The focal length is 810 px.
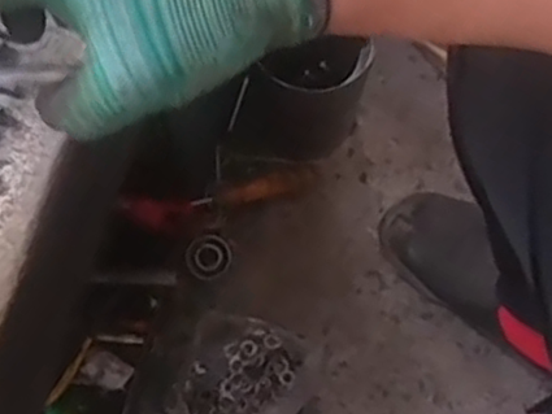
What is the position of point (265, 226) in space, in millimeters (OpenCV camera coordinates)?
(-12, 21, 865)

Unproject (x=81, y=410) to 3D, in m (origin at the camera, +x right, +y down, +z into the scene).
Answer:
(-0.196, 0.204, 0.803)

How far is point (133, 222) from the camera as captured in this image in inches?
31.68

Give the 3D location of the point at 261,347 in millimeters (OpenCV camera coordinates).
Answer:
(-15, 137, 792)

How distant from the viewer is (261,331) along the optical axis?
0.790 m

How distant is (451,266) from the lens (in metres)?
0.812

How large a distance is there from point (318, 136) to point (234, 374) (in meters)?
0.277

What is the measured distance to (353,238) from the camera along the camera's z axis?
0.872m

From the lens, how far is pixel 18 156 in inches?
16.52

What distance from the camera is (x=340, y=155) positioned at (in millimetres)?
893

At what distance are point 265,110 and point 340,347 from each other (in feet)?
0.864

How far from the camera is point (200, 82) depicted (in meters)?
0.313

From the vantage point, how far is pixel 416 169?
90.6 cm

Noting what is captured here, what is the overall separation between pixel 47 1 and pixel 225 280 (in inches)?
22.01

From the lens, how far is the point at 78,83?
314 mm
